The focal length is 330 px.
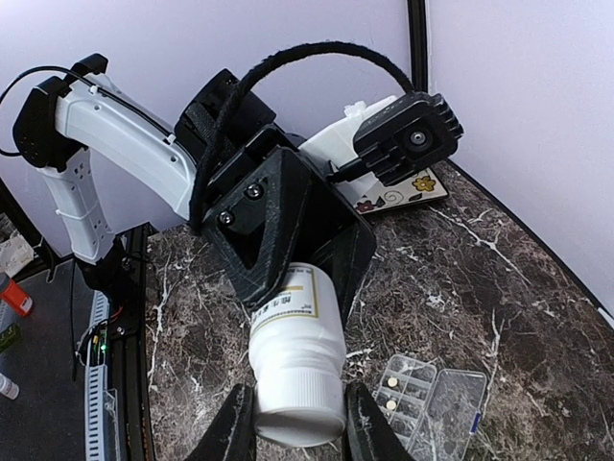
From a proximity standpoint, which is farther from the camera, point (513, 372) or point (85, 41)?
point (85, 41)

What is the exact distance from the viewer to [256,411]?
0.264 ft

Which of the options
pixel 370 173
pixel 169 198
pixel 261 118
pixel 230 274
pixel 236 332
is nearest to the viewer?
pixel 230 274

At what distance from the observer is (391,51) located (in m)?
0.659

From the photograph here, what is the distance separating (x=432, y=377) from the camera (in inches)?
14.89

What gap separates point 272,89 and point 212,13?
0.203 metres

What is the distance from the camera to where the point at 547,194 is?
0.464 metres

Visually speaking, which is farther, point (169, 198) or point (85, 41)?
point (85, 41)

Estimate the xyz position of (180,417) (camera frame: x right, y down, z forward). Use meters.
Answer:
(-0.165, 0.262, 0.393)

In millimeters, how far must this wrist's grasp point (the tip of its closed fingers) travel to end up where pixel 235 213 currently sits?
102

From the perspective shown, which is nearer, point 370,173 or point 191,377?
point 370,173

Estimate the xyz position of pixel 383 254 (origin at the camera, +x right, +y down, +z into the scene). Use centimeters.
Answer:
(14.5, 4.1, 54.5)

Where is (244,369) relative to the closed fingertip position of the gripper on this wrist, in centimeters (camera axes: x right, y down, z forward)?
(-7.7, 14.6, 34.5)

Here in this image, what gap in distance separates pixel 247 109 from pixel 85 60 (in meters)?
0.206

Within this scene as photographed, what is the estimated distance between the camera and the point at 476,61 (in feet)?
1.699

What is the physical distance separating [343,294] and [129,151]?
240mm

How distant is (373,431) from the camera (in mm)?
66

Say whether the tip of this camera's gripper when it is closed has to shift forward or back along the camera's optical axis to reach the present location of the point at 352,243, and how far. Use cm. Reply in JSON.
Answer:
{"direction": "forward", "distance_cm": 7.8}

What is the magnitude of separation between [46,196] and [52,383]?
1.342 feet

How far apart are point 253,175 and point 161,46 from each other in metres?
0.519

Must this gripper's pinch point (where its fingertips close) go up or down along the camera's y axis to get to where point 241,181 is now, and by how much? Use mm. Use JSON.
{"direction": "up", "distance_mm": 78}

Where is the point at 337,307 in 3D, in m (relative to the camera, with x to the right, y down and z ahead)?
(0.015, 0.029, 0.120)

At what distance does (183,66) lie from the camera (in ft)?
1.805

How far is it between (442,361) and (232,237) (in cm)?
36.5

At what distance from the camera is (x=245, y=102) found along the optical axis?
9.23 inches

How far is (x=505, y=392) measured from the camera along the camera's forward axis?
13.19 inches

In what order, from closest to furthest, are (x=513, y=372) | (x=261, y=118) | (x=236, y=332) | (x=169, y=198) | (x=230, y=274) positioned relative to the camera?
(x=230, y=274), (x=261, y=118), (x=169, y=198), (x=513, y=372), (x=236, y=332)
